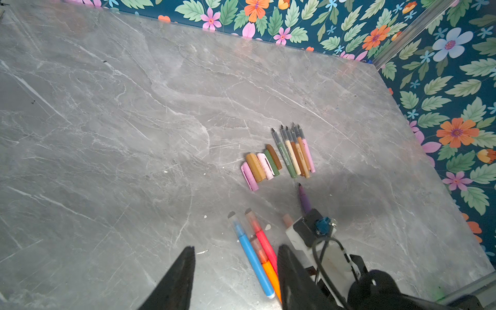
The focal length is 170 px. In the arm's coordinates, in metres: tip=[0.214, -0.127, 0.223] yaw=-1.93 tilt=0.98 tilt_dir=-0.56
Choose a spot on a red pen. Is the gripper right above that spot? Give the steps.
Red pen: pixel (250, 214)
Going straight down, the gripper lands at: (198, 256)
Gap right in the image: about 0.090 m
Gap up in the image: about 0.064 m
Image right, in the arm's axes = (cos(yaw), sin(yaw)) = (cos(-1.93), sin(-1.93)) = (-0.352, -0.936)
Image up, in the arm's axes = (-sin(yaw), cos(yaw)) = (0.936, -0.352)
Move = gap right * image right + gap up * image up = 0.090 * (-0.352, -0.936) + 0.064 * (0.936, -0.352) = (0.028, -0.107) m
Target = tip + move = (0.214, -0.127) + (0.028, -0.107) = (0.242, -0.234) m
Length of the move = sqrt(0.028^2 + (-0.107)^2) = 0.111 m
Lined up (within 0.02 m)? 0.111 >= 0.02, so no
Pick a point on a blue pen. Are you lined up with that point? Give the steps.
Blue pen: pixel (257, 267)
Going straight down, the gripper lands at: (198, 256)
Gap right in the image: about 0.096 m
Gap up in the image: about -0.016 m
Image right, in the arm's axes = (cos(yaw), sin(yaw)) = (cos(-1.93), sin(-1.93)) = (-0.352, -0.936)
Image up, in the arm's axes = (-sin(yaw), cos(yaw)) = (0.936, -0.352)
Move = gap right * image right + gap up * image up = 0.096 * (-0.352, -0.936) + (-0.016) * (0.936, -0.352) = (-0.049, -0.084) m
Target = tip + move = (0.214, -0.127) + (-0.049, -0.084) = (0.165, -0.211) m
Length of the move = sqrt((-0.049)^2 + (-0.084)^2) = 0.097 m
Lined up (within 0.02 m)? 0.097 >= 0.02, so no
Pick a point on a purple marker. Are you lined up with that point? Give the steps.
Purple marker: pixel (305, 202)
Going straight down, the gripper lands at: (198, 256)
Gap right in the image: about 0.209 m
Gap up in the image: about 0.089 m
Image right, in the arm's axes = (cos(yaw), sin(yaw)) = (cos(-1.93), sin(-1.93)) = (-0.352, -0.936)
Image up, in the arm's axes = (-sin(yaw), cos(yaw)) = (0.936, -0.352)
Move = gap right * image right + gap up * image up = 0.209 * (-0.352, -0.936) + 0.089 * (0.936, -0.352) = (0.010, -0.227) m
Target = tip + move = (0.214, -0.127) + (0.010, -0.227) = (0.224, -0.354) m
Length of the move = sqrt(0.010^2 + (-0.227)^2) = 0.227 m
Lined up (within 0.02 m)? 0.227 >= 0.02, so no
